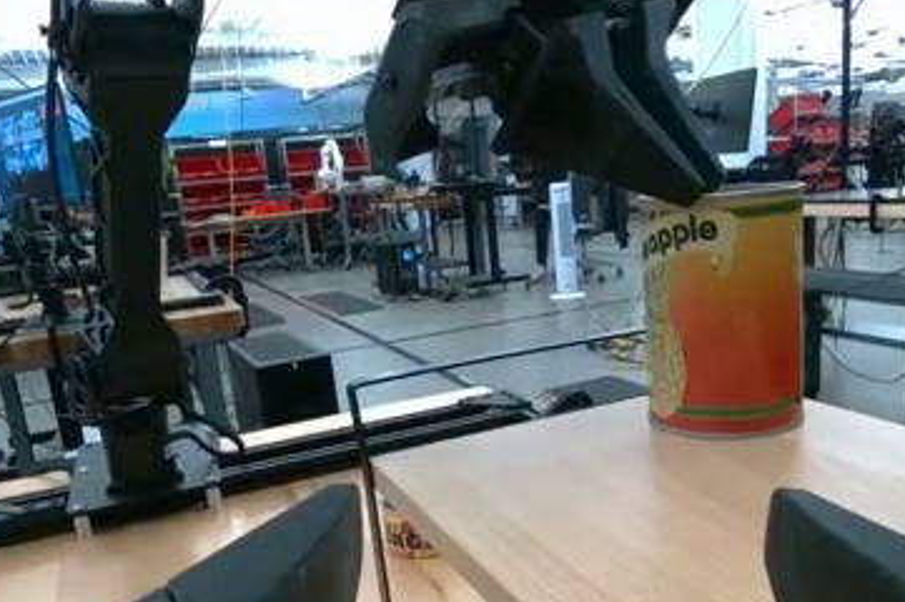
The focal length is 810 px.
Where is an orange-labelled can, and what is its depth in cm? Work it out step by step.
Position in the image: (725, 307)
Opposite edges: (645, 309), (800, 309)
Apparent size = 800 − 645 = 155 px
Physical size ≈ 6.4 cm
Distance from the camera = focal length × physical size / apparent size = 810 × 6.4 / 155 = 33.4 cm
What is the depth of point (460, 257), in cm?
629.4
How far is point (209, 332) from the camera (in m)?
1.953
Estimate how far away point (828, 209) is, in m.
3.528
